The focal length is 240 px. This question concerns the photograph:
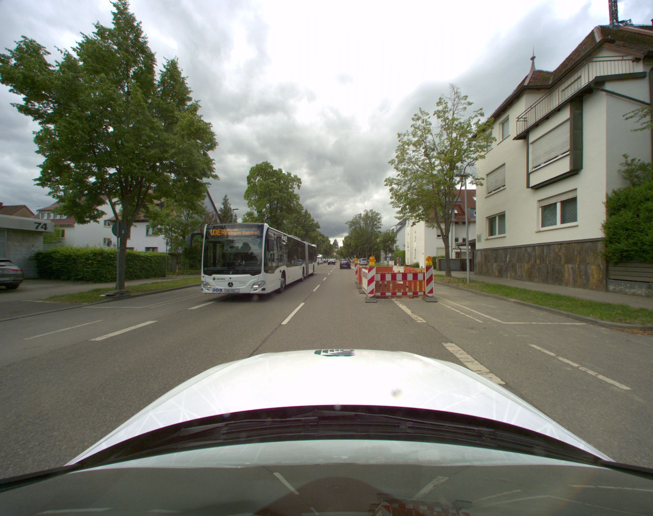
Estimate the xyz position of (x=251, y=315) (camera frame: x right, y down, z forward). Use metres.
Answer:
(-2.25, 1.64, 6.91)

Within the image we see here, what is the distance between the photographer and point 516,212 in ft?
48.0

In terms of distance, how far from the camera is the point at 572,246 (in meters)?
10.8

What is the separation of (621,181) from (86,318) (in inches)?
741

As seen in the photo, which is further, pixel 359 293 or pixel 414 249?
pixel 414 249

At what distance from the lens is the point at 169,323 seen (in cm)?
606

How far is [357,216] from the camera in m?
67.3

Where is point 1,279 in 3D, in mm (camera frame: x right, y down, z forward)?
(-13352, 930, 9885)

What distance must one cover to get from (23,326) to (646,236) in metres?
17.8

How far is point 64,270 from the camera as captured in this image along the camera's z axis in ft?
46.4

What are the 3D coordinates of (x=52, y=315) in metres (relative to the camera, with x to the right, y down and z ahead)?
(-8.18, 1.70, 7.18)

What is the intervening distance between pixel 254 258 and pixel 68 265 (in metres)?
11.6

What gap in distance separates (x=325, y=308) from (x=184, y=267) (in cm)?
2271

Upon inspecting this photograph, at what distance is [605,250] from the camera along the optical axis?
9271mm

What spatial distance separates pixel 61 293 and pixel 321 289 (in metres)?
11.3

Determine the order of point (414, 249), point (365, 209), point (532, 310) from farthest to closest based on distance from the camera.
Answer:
point (365, 209) > point (414, 249) > point (532, 310)

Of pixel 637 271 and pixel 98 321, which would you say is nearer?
pixel 98 321

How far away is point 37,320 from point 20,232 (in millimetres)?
12679

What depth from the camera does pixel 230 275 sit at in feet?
31.1

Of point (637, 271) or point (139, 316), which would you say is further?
point (637, 271)

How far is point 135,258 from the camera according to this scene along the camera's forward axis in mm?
15760

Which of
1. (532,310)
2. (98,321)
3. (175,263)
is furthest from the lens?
(175,263)

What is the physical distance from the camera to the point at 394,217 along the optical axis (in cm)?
1799
